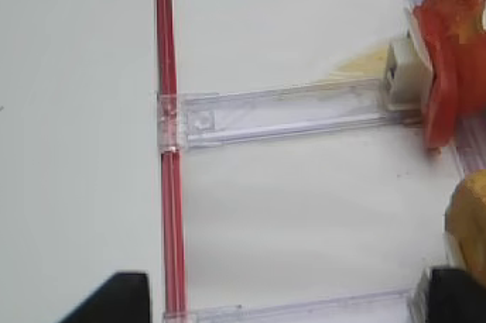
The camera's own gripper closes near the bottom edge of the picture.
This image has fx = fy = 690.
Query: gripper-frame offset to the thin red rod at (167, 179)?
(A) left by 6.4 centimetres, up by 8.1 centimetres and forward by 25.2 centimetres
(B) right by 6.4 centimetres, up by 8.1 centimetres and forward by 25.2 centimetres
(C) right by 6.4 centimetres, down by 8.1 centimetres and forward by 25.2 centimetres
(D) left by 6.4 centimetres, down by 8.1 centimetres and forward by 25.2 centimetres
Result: D
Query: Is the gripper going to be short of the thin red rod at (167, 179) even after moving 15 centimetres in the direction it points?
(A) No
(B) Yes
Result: B
